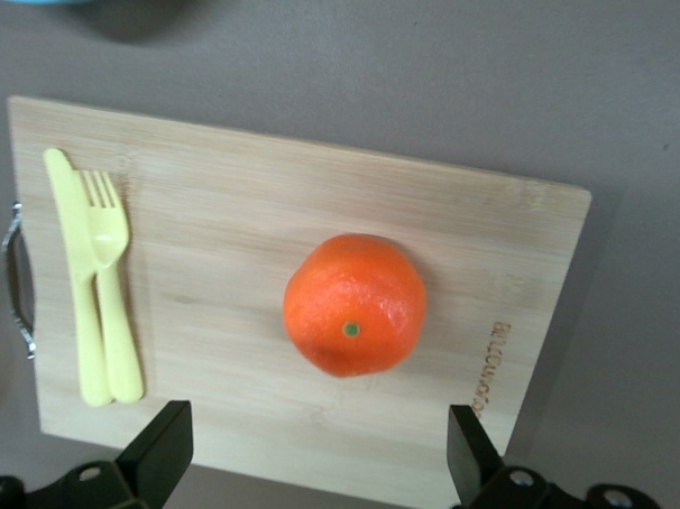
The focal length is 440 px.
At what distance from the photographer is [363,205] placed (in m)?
0.246

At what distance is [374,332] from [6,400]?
0.305m

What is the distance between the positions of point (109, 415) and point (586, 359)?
0.328 m

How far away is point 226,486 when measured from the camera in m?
0.330

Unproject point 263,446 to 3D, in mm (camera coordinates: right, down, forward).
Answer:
(-54, 136, 303)

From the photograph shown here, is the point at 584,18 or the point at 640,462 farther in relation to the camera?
the point at 640,462

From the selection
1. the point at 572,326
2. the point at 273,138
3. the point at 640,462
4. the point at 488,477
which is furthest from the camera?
the point at 640,462

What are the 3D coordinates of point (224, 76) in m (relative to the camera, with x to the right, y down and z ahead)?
(-0.064, -0.099, 0.246)

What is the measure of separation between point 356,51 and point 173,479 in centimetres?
21.5

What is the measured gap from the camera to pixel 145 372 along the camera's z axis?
0.295 meters

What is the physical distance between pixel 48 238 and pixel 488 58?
0.281 meters

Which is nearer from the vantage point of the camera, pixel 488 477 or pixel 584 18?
pixel 488 477

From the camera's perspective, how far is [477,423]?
5.24 inches

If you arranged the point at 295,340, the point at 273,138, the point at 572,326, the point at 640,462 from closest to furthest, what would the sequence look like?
the point at 295,340, the point at 273,138, the point at 572,326, the point at 640,462

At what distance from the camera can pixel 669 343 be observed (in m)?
0.263

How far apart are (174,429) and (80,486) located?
0.037 metres

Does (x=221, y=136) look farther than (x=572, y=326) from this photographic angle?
No

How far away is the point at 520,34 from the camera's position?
0.736 feet

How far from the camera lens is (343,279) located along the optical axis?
0.205 meters

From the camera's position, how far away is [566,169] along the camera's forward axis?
0.240 m

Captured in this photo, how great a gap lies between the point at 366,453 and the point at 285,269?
0.142 metres

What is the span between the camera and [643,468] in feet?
0.949

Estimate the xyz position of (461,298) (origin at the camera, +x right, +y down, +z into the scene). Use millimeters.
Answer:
(72, 26, 255)
